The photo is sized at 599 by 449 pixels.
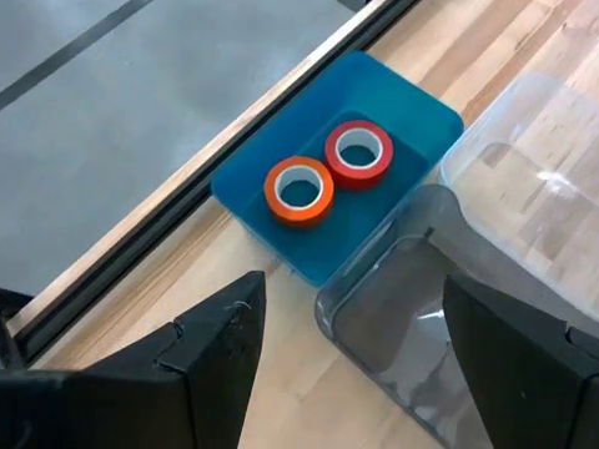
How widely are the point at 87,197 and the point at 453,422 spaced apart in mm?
1380

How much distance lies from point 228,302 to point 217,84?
5.159 ft

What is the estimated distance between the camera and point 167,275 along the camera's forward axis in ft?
1.18

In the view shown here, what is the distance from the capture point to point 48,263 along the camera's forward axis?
130.2 cm

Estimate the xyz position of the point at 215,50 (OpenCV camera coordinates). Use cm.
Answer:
(-32.8, -68.1, 159.7)

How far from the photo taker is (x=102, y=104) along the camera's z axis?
1526mm

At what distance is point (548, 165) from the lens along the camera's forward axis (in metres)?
0.38

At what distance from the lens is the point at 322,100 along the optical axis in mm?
370

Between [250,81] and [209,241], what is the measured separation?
128.9 centimetres

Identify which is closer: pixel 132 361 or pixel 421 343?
pixel 132 361

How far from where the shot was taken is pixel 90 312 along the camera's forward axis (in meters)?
0.35

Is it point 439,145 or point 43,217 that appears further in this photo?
point 43,217

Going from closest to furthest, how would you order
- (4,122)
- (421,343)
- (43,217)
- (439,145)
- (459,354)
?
(459,354) → (421,343) → (439,145) → (43,217) → (4,122)

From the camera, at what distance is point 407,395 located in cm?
31.2

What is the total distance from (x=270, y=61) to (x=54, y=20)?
0.93 m

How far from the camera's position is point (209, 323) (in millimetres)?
76

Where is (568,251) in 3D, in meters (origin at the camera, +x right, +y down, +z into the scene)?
(0.241, 0.024, 0.348)
